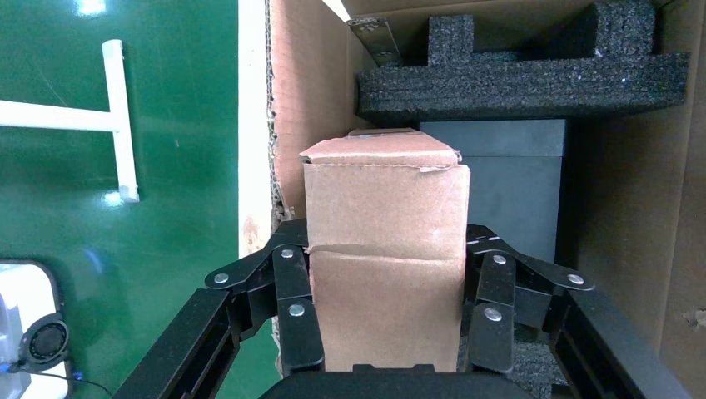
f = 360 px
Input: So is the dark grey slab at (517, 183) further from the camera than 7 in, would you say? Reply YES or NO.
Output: YES
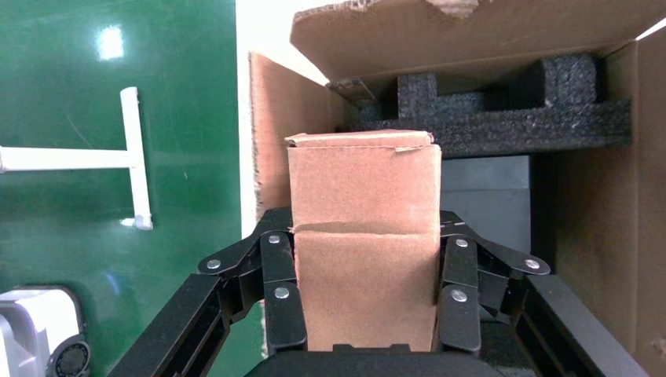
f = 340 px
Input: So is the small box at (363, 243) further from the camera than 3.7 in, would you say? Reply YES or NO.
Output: YES
